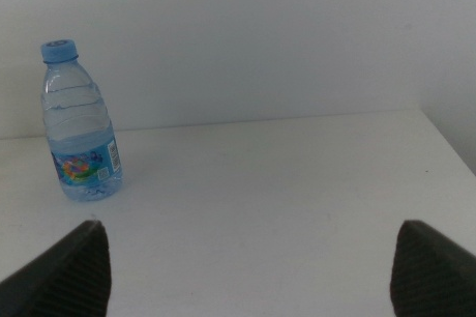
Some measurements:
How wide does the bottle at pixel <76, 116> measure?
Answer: Best guess: 6.3 cm.
